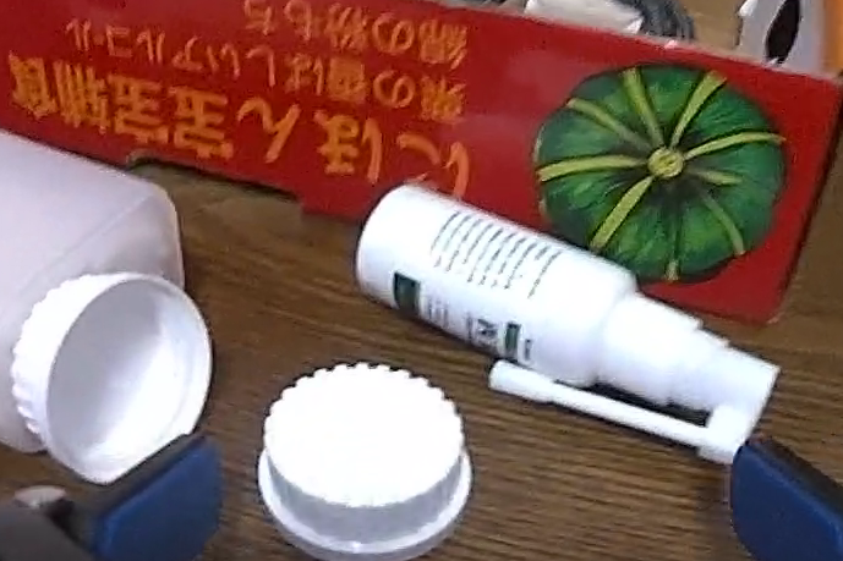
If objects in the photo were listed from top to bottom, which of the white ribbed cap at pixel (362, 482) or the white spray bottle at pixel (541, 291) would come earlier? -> the white spray bottle
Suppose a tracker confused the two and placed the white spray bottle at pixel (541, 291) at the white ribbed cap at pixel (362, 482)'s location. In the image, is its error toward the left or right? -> left
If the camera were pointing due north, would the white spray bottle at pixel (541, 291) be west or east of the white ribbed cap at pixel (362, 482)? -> east
